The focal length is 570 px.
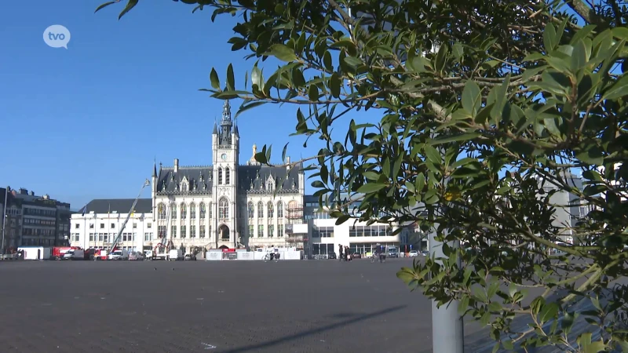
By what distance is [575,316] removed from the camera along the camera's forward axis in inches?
93.4

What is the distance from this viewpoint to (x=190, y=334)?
31.8ft

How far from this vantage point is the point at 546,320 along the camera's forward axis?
210cm

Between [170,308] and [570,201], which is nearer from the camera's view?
[570,201]

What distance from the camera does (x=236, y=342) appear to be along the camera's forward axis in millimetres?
8938

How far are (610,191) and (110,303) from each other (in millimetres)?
14755

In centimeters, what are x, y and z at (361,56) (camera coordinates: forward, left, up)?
(199, -17, 42)

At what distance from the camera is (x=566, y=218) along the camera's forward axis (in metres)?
4.23

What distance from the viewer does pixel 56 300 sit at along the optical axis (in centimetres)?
1614

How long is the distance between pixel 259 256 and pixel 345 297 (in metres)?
62.4

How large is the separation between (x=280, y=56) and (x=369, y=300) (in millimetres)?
14344

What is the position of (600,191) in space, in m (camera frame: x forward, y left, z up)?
(1.95, -0.98, -0.05)

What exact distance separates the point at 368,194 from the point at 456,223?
55 cm

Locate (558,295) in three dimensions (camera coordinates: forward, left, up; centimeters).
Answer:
(328, -141, -69)

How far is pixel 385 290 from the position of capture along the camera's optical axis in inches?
761

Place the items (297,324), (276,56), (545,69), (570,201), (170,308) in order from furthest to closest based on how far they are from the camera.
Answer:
(170,308)
(297,324)
(570,201)
(276,56)
(545,69)

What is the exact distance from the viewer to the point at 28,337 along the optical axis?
30.6ft

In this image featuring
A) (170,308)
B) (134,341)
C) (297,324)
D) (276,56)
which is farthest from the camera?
(170,308)

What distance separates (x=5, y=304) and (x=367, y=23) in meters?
15.2

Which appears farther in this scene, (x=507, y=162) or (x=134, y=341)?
(x=134, y=341)

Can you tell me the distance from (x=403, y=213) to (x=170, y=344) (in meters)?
7.25

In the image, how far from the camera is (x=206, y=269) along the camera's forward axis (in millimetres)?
41938

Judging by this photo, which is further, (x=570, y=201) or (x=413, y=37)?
(x=570, y=201)
